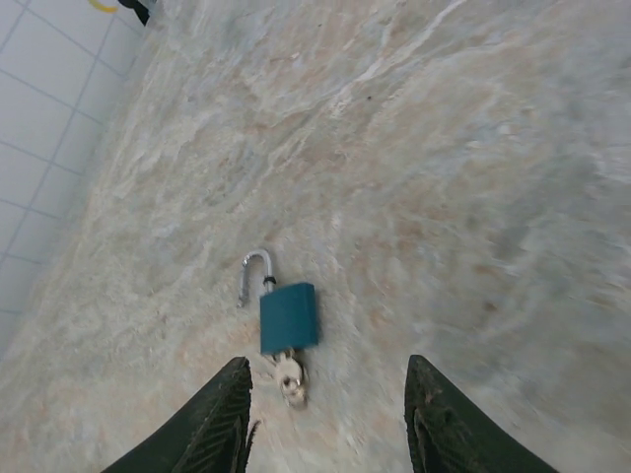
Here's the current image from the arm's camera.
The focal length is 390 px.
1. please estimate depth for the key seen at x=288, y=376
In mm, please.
I'd estimate 207 millimetres.
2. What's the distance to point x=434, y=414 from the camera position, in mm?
About 74 millimetres from the camera.
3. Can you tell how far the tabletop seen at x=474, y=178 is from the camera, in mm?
Depth: 191 millimetres.
